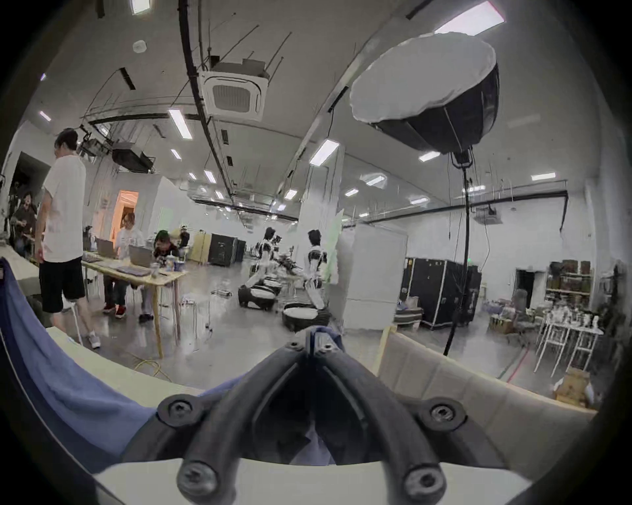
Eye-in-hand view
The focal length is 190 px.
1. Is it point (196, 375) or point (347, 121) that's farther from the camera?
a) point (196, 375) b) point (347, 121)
b
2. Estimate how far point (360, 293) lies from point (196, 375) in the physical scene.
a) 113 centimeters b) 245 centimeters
b
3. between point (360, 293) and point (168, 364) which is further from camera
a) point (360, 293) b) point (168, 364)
a
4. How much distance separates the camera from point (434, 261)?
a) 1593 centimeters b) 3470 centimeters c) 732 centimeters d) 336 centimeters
d
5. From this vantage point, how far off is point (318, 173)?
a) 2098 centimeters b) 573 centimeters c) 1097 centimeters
b
